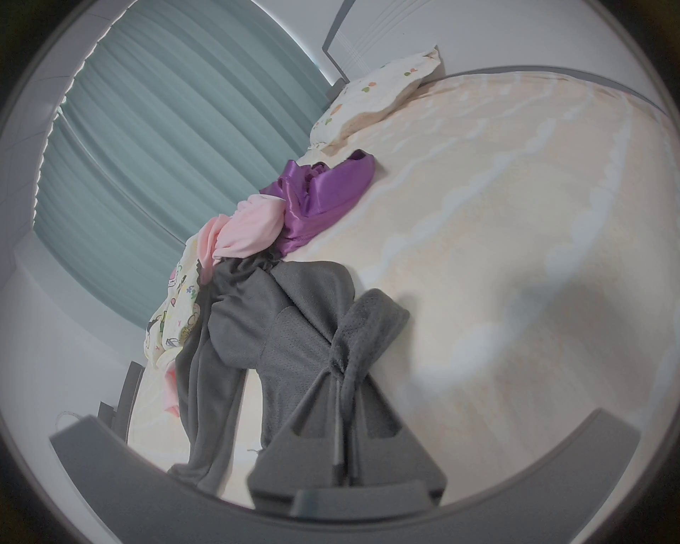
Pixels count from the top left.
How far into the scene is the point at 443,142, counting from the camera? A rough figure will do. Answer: 164 millimeters
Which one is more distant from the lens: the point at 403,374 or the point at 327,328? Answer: the point at 327,328
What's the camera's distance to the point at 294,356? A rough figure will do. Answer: 100 millimeters
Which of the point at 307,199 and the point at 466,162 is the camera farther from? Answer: the point at 307,199
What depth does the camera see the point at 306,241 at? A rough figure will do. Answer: 205 millimeters
